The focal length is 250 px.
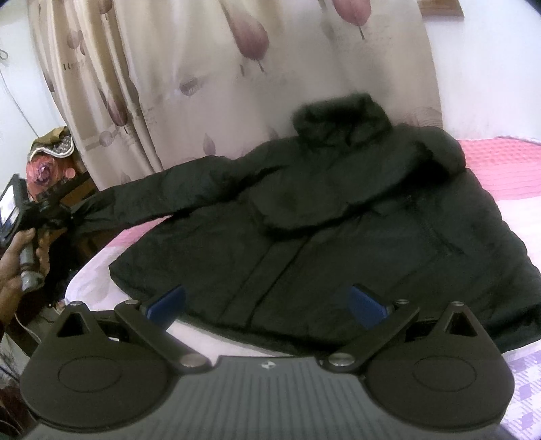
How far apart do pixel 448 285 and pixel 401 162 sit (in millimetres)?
191

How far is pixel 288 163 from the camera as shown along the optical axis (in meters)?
0.609

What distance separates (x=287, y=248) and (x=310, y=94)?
475 millimetres

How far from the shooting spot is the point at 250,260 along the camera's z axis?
0.330 m

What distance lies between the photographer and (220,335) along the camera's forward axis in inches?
9.98

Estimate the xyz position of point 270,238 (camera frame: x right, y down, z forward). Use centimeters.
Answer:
(0.0, 2.1, 35.9)

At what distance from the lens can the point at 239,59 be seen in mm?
619

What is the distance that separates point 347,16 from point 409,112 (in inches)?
11.31

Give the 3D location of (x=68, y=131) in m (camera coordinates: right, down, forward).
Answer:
(-1.001, -0.452, 0.899)

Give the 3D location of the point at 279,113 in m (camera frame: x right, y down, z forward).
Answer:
(0.024, -0.304, 0.664)

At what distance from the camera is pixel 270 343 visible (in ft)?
0.715

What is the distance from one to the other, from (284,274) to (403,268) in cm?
13.1

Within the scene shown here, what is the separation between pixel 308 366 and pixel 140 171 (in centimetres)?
106.0

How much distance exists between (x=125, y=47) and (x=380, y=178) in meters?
0.872

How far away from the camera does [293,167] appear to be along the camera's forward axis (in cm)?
58.4

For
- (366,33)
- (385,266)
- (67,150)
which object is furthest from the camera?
(67,150)

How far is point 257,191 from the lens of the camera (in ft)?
1.604

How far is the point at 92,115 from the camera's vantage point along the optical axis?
880mm

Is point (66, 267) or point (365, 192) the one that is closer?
point (365, 192)

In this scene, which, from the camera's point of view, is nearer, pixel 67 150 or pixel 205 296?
pixel 205 296

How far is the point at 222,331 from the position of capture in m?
0.246

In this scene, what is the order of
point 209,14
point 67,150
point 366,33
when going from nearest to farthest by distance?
1. point 366,33
2. point 209,14
3. point 67,150

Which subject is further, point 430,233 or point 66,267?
point 66,267
